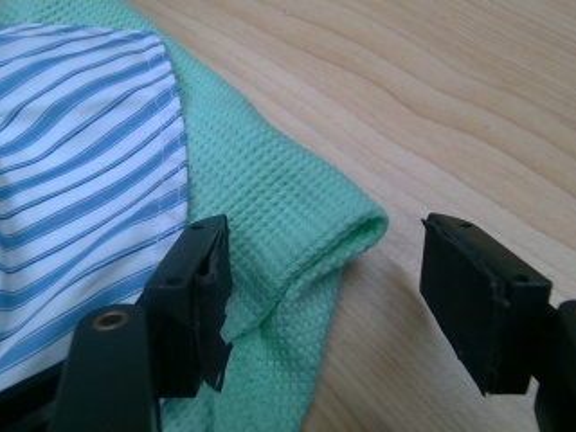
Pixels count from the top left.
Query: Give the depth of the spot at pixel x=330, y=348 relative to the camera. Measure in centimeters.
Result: 10.8 centimetres
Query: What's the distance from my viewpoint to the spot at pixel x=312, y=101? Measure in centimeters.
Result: 14.4 centimetres
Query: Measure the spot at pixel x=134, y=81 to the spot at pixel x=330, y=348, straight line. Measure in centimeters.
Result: 9.8 centimetres
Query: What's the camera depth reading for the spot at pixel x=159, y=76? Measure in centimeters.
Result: 12.1 centimetres
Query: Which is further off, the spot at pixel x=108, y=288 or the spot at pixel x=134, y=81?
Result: the spot at pixel x=134, y=81
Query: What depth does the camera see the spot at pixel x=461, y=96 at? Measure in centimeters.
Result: 14.3 centimetres
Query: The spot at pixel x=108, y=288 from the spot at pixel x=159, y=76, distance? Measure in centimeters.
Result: 6.7 centimetres
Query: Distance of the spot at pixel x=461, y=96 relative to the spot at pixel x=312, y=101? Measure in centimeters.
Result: 5.5 centimetres
